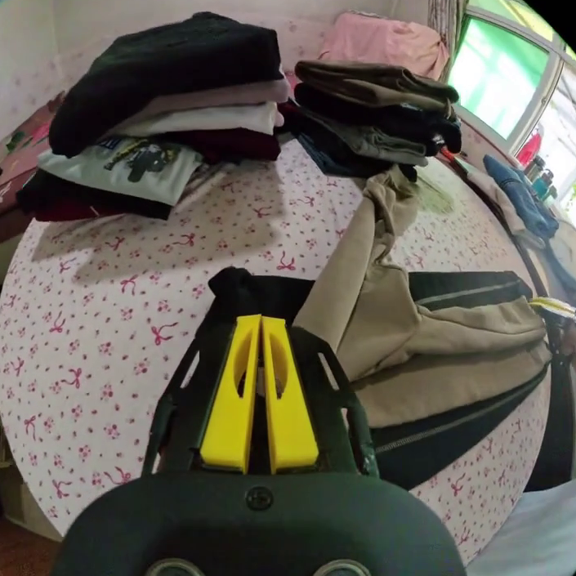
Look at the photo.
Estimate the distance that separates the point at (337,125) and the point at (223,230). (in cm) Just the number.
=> 42.6
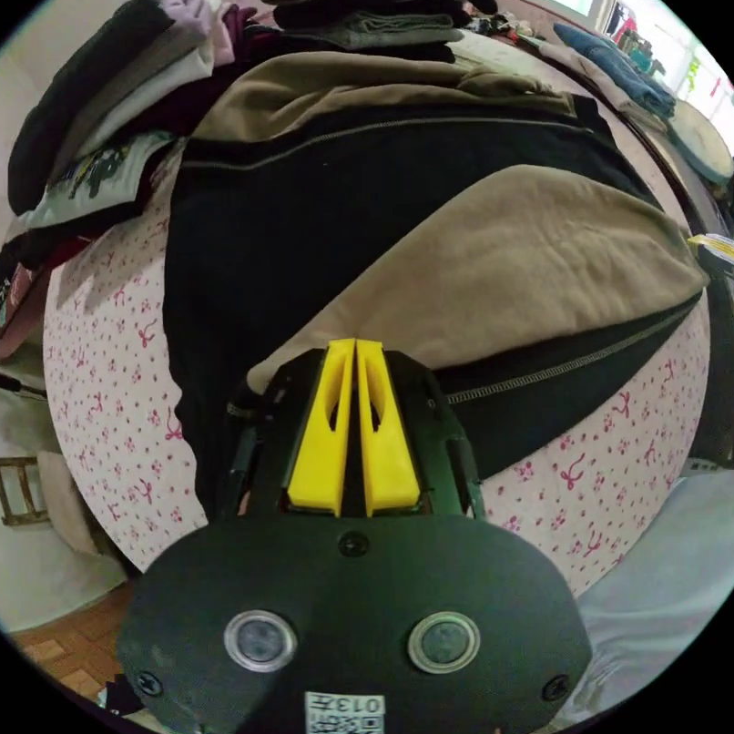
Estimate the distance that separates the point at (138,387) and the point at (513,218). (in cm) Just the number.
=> 44.3
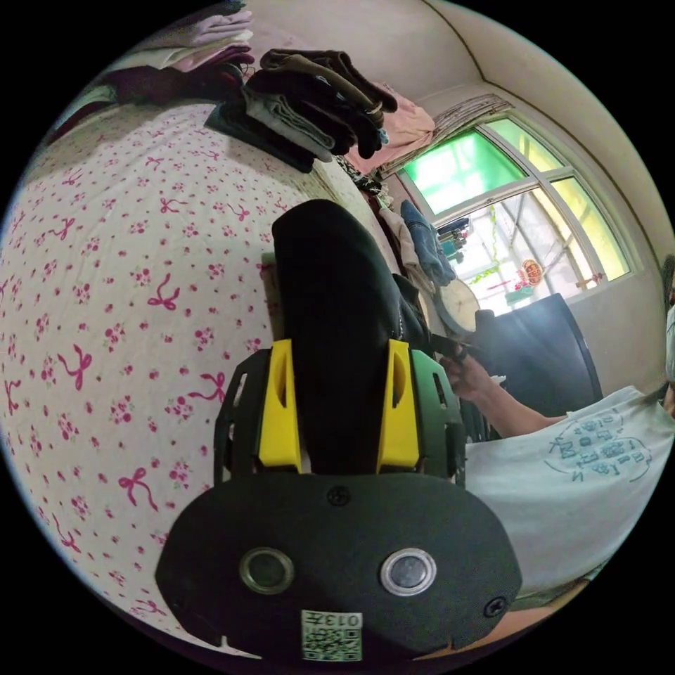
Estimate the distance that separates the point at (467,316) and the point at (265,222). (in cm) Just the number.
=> 117.8
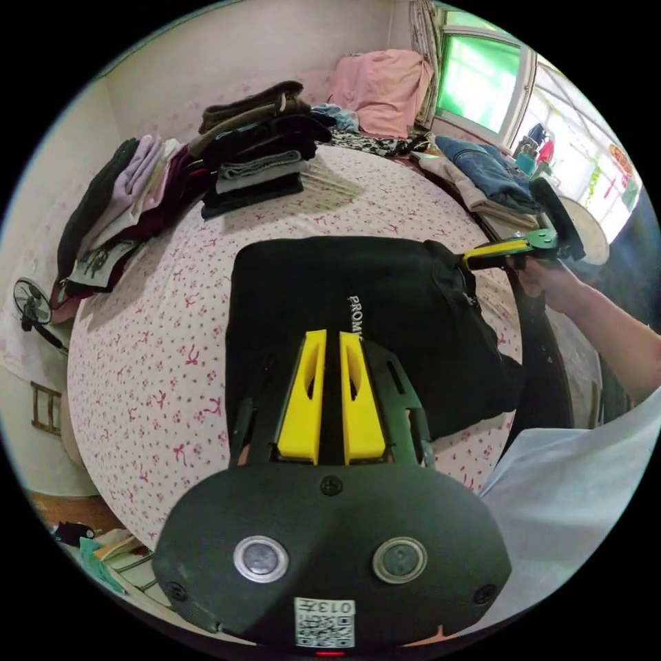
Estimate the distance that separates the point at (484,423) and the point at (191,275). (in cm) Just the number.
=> 63.3
